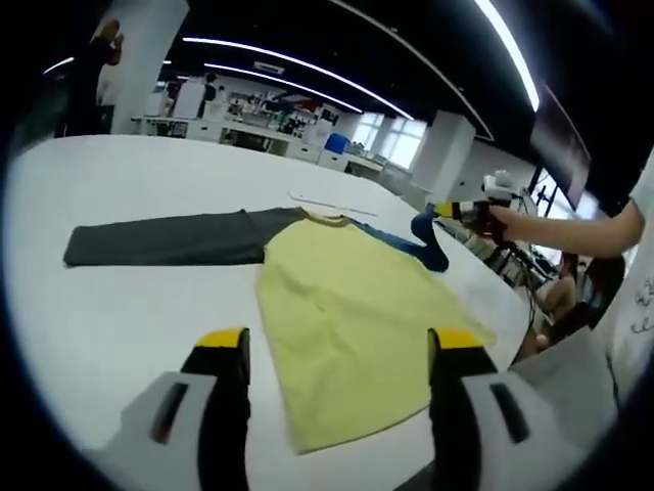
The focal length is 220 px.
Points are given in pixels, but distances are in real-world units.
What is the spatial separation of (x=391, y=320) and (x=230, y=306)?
0.203 m

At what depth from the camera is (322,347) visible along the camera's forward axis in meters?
0.198

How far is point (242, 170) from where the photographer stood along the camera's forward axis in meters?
0.615

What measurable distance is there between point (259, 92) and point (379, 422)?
22.494ft

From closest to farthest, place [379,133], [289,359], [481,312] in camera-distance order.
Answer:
[289,359], [481,312], [379,133]

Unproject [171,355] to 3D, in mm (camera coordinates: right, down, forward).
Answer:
(-138, 96, 120)

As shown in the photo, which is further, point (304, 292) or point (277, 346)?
point (304, 292)

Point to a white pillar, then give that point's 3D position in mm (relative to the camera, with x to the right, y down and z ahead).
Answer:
(445,159), at (2281, -1719, 3889)

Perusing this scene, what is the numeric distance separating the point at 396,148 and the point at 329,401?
20.500 feet

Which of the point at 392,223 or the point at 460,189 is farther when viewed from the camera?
the point at 460,189

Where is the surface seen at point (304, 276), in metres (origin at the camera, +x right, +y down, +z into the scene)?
(-0.044, 0.048, 0.283)

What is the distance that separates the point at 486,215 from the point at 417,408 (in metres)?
0.384

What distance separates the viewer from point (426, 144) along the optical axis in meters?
4.290

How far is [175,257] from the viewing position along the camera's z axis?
21.4cm

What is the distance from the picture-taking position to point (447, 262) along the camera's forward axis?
1.726 feet

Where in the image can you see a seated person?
(567, 297)

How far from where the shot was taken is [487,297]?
46.3 centimetres

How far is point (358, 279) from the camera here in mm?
329

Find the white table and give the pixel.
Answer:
(123, 326)

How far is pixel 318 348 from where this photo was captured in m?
0.196
